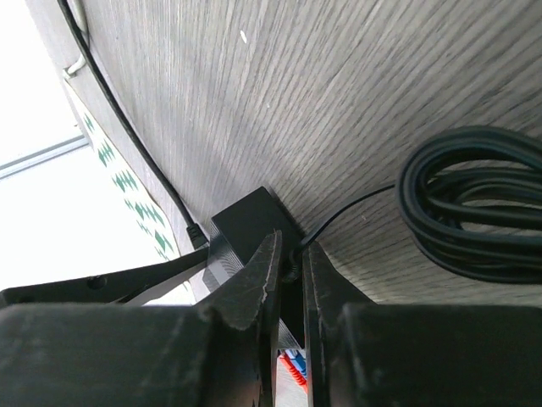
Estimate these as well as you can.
- Please tell me the depth of the point at (237, 177) as seen from the camera. [m]
- 0.19 m from the camera.
- how far away is the point at (12, 35) from the camera in this shot
[m]
- 0.58 m or so.
- I'm wondering how far the point at (12, 35) is from the point at (515, 278). [m]
- ~0.72 m
- Along the viewing direction, how far away is the point at (260, 120), in m?
- Roughly 0.14 m.
- What distance is there between the point at (376, 203) and the point at (260, 120), in m?
- About 0.06 m.
- What's the depth to the point at (515, 278), in m?
- 0.07 m from the camera.
